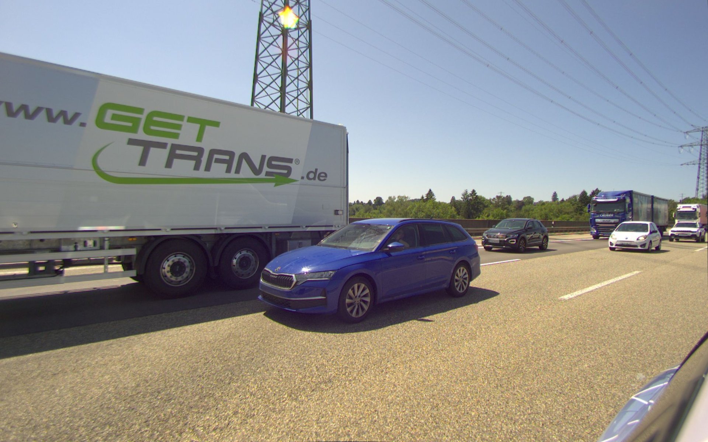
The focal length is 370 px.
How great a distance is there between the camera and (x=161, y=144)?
6357mm

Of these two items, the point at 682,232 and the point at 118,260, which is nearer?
the point at 118,260

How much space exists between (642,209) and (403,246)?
34.4 m

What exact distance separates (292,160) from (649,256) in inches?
599

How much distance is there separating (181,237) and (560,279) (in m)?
8.66

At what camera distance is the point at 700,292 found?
750 centimetres

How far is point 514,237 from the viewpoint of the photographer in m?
16.2

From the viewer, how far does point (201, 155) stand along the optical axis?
679cm

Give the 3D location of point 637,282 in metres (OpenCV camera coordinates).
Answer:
(6.76, 1.48, 8.59)

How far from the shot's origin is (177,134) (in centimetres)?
654

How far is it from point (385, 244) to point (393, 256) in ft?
0.76

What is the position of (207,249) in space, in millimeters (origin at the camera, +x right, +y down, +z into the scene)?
(-2867, 647, 7398)

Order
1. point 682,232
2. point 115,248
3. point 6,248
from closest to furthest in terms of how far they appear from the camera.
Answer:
point 6,248, point 115,248, point 682,232

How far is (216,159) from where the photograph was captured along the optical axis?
6978 mm

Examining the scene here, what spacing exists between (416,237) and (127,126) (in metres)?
5.16

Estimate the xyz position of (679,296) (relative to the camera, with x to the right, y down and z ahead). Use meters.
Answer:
(6.37, 1.48, 7.07)

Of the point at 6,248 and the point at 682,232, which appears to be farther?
the point at 682,232

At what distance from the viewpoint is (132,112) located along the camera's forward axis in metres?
6.08

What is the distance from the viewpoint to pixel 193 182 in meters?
6.71

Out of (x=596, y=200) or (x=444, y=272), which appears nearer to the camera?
(x=444, y=272)

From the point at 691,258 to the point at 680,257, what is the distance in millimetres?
365

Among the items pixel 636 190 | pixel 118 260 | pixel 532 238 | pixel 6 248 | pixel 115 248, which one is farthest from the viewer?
pixel 636 190

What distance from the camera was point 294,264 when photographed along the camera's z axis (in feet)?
17.4
